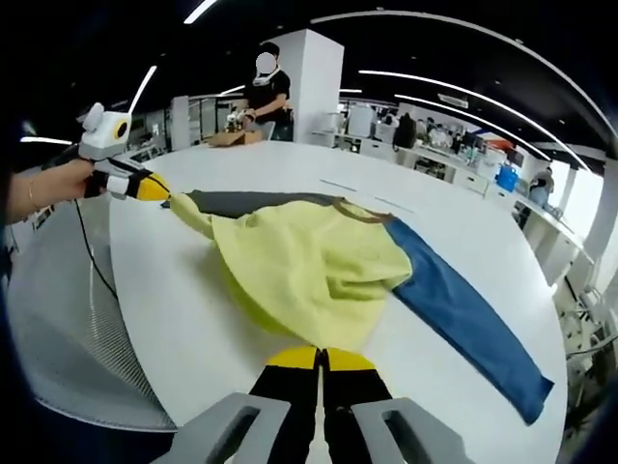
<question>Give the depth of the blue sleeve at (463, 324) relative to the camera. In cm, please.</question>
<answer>20.0cm</answer>
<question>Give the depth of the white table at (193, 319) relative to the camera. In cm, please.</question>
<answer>19.0cm</answer>
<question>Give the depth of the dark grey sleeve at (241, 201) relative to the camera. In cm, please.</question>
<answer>43.3cm</answer>
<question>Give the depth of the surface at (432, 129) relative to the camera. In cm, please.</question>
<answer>407.7cm</answer>
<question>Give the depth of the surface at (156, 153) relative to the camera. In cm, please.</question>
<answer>365.8cm</answer>
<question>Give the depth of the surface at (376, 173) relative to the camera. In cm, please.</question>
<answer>72.1cm</answer>
